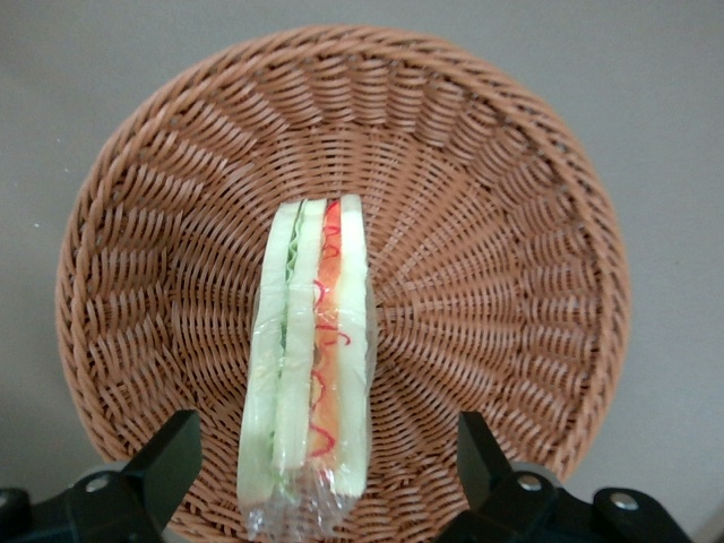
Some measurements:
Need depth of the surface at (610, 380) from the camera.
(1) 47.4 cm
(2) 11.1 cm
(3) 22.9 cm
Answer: (3)
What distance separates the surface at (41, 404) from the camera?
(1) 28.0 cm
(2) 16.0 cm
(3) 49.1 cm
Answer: (1)
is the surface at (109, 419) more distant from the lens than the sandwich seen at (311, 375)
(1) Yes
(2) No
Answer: (1)
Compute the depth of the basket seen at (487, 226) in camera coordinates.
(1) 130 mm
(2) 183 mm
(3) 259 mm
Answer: (3)
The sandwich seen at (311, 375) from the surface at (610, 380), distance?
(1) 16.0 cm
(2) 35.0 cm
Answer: (1)
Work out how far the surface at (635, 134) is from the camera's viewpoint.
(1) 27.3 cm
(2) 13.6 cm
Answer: (1)
